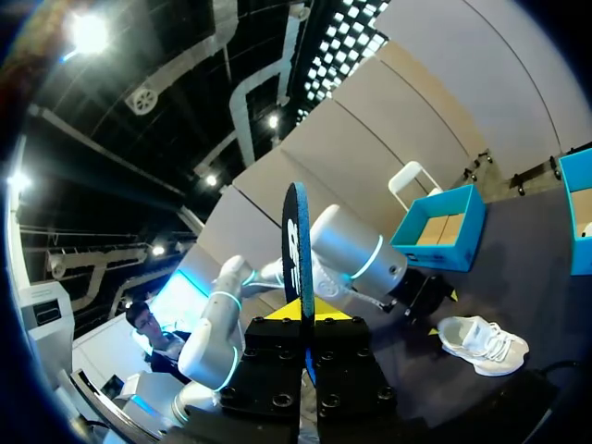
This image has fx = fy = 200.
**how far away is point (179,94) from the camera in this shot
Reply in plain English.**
Point (179,94) sits about 2.63 m away.

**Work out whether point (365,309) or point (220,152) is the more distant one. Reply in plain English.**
point (220,152)

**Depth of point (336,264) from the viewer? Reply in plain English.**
About 0.34 m.

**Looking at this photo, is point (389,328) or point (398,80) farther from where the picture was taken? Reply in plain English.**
Point (398,80) is farther.

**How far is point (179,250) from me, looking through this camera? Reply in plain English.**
6.00 m from the camera.

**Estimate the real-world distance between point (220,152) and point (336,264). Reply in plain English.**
roughly 6.24 m

